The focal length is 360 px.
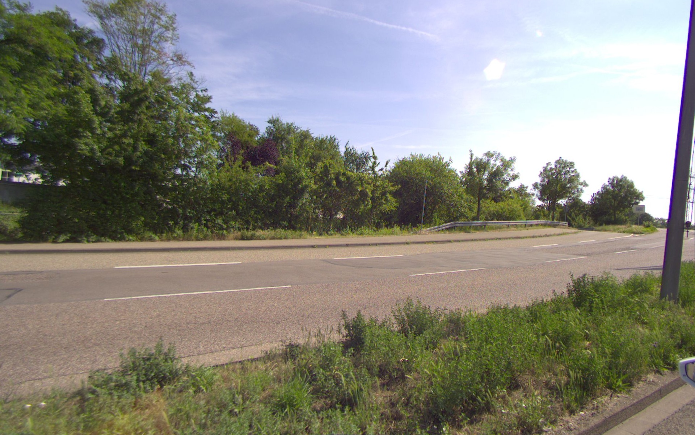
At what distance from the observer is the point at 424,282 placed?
289 inches

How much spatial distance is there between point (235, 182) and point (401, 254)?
9544 mm

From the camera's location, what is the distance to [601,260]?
1178cm

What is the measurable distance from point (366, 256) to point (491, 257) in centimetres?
409

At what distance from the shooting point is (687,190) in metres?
5.52

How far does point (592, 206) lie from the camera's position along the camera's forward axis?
67.3 metres

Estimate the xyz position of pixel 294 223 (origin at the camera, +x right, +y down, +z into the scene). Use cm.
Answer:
(-300, 16, 1902)

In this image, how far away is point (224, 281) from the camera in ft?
23.1

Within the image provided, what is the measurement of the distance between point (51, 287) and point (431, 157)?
30.1 meters

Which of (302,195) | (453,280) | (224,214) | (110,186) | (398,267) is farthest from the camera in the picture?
(302,195)

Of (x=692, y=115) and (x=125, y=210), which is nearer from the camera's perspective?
(x=692, y=115)

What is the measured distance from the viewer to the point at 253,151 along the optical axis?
2947 centimetres

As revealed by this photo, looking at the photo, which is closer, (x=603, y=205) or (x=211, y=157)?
(x=211, y=157)

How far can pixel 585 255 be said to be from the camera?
1324cm

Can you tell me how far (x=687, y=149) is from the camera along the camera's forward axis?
18.2 ft

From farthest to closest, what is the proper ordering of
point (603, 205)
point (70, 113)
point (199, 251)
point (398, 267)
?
point (603, 205)
point (70, 113)
point (199, 251)
point (398, 267)

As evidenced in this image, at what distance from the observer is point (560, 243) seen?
62.2 feet

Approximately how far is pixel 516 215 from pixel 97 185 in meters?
32.9

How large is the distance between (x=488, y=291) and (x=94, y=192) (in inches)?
580

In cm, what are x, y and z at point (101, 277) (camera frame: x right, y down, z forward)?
(-479, 105, 686)

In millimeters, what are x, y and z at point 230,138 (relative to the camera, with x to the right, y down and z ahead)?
(-10366, -6746, 30708)

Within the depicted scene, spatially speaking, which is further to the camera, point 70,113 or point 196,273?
point 70,113

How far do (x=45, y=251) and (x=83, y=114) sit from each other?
493 cm
